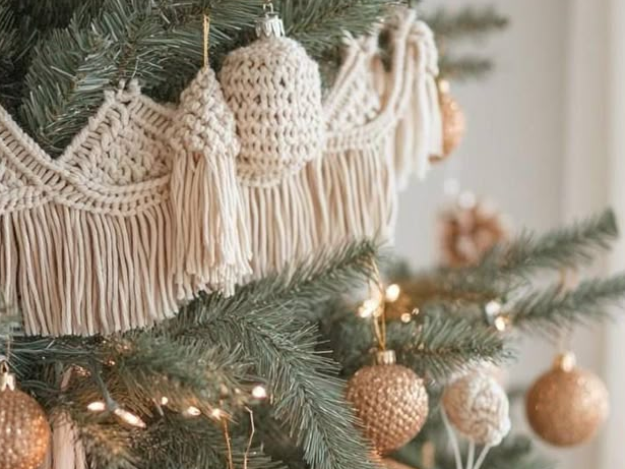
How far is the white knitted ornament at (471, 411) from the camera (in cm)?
79.6
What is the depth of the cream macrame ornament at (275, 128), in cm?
66.6
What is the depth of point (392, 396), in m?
0.725
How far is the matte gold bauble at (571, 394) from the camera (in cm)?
95.5
